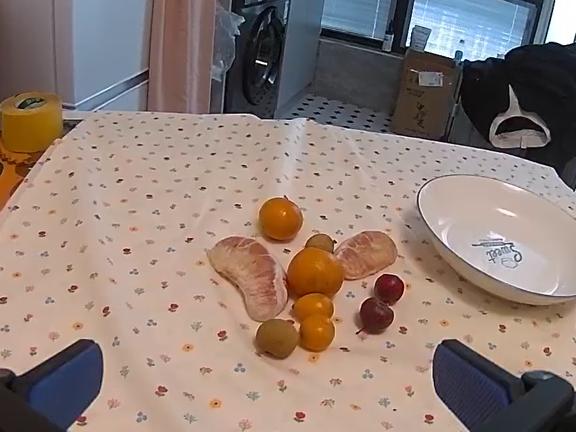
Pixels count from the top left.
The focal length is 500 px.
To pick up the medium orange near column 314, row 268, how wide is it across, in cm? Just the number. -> 4.2
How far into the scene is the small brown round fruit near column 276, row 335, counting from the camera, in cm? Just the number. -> 32.8
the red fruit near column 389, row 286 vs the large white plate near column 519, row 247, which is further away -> large white plate
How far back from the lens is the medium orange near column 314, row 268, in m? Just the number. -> 0.371
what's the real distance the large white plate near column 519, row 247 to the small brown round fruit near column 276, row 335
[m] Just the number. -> 0.303
